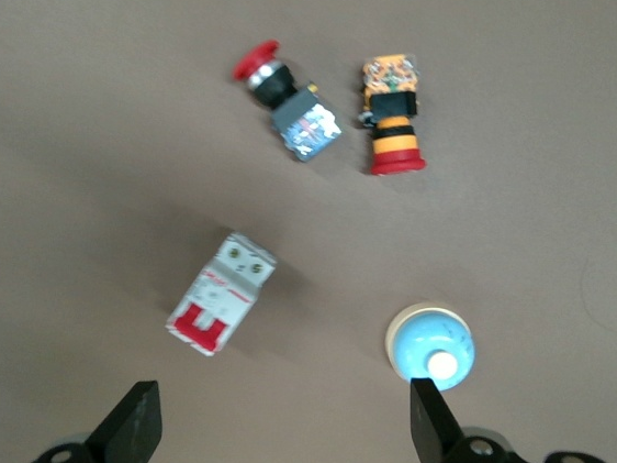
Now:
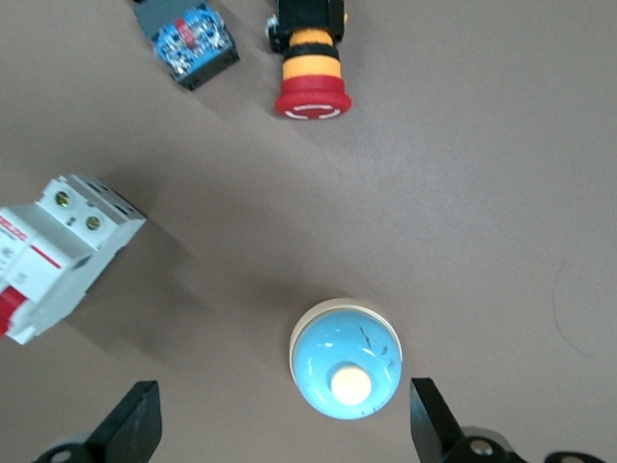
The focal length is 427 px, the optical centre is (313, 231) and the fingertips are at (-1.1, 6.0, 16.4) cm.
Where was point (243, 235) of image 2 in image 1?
[347, 263]
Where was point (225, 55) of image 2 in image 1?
[333, 138]
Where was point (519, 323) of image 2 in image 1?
[556, 309]
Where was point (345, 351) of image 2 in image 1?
[434, 342]
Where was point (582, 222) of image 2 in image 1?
[599, 230]
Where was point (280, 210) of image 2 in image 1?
[373, 242]
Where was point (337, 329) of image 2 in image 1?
[425, 327]
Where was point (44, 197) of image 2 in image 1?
[221, 253]
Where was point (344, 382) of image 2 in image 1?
[437, 363]
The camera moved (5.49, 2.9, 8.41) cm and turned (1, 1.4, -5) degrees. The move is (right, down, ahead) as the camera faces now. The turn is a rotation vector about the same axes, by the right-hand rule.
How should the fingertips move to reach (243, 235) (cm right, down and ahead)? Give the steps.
In image 1: (347, 263)
Lens distortion: small
Corrected for the turn = (347, 263) rotated by (-1, -1.4, 5) degrees = (333, 273)
Disparity in x = 333 − 243 = 90 px
Pixels from centre = 333 − 313 = 20 px
Depth = (focal length × move right − pixels from centre × move ahead) ÷ disparity = (427 × 5.49 − 20 × 8.41) ÷ 90 = (2344.23 − 168.2) ÷ 90 = 2176.03 ÷ 90 = 24.2 cm
Right of the camera = (x − centre x) × depth ÷ focal length = (243 − 313) × 24.2 ÷ 427 = -4.0 cm
Down from the camera = (y − centre y) × depth ÷ focal length = (235 − 231) × 24.2 ÷ 427 = 0.2 cm
Offset = (right, down, depth) − fingertips = (-4.0, 0.2, 24.2) − (-1.1, 6.0, 16.4) = (-2.9, -5.8, 7.8) cm
If I closed now, would that point be between the fingertips? no
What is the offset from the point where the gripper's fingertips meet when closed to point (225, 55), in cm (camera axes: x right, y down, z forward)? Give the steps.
In image 1: (333, 138)
Lens distortion: small
Corrected for the turn = (333, 138) rotated by (-1, -1.4, 5) degrees = (330, 147)
Disparity in x = 330 − 225 = 105 px
Pixels from centre = 330 − 313 = 17 px
Depth = (focal length × move right − pixels from centre × move ahead) ÷ disparity = (427 × 5.49 − 17 × 8.41) ÷ 105 = (2344.23 − 142.97) ÷ 105 = 2201.26 ÷ 105 = 21.0 cm
Right of the camera = (x − centre x) × depth ÷ focal length = (225 − 313) × 21.0 ÷ 427 = -4.3 cm
Down from the camera = (y − centre y) × depth ÷ focal length = (55 − 231) × 21.0 ÷ 427 = -8.7 cm
Offset = (right, down, depth) − fingertips = (-4.3, -8.7, 21.0) − (-1.1, 6.0, 16.4) = (-3.2, -14.7, 4.6) cm
If I closed now, would that point be between the fingertips? no
